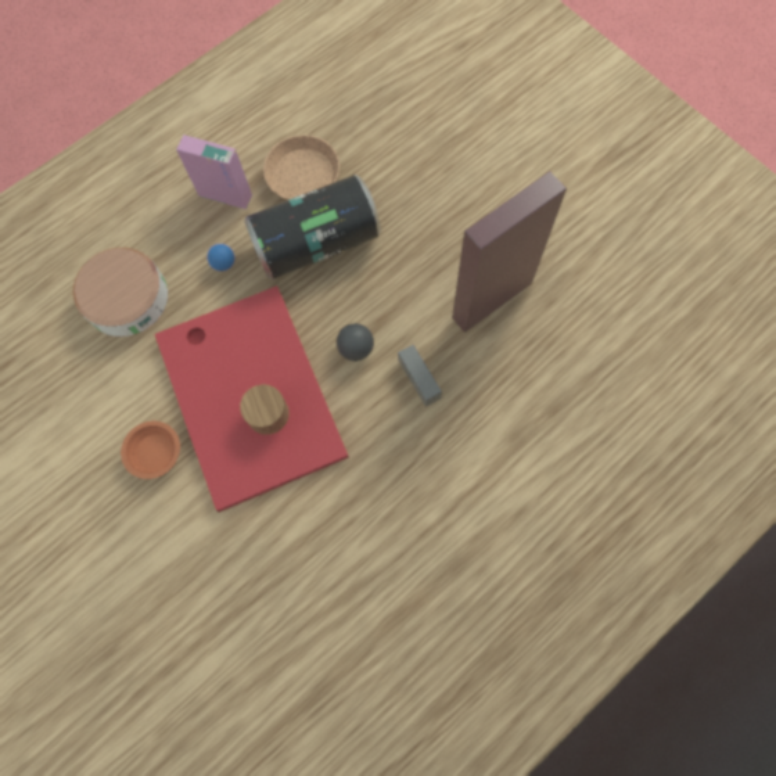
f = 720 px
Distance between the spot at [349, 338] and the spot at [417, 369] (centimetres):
7.0 centimetres
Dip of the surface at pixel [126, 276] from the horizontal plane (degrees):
0°
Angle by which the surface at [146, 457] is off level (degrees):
1°
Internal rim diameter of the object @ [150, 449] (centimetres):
4.6 centimetres
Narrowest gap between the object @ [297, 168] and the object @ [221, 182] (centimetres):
1.8 centimetres
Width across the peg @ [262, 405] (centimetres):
4.0 centimetres
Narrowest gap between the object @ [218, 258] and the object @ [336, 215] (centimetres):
2.2 centimetres
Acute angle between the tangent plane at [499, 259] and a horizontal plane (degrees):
90°
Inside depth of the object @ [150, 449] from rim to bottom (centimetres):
1.1 centimetres
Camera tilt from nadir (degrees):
18°
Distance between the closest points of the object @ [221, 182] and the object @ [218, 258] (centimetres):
5.3 centimetres
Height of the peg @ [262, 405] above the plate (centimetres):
3.0 centimetres
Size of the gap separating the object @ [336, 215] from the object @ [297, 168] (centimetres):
1.0 centimetres
